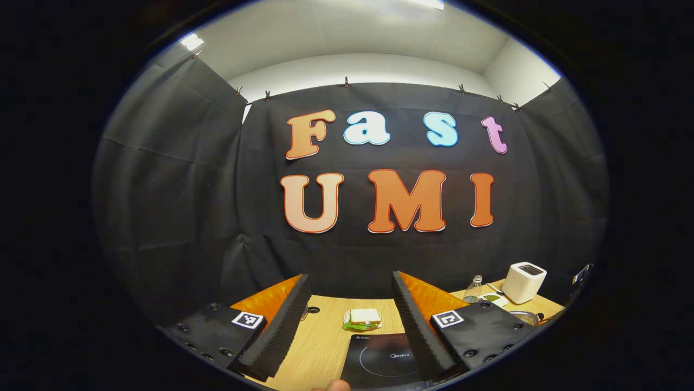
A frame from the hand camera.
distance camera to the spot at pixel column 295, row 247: 76.9cm
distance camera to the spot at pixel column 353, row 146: 75.2cm
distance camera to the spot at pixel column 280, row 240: 78.6cm
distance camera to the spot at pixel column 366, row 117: 76.1cm
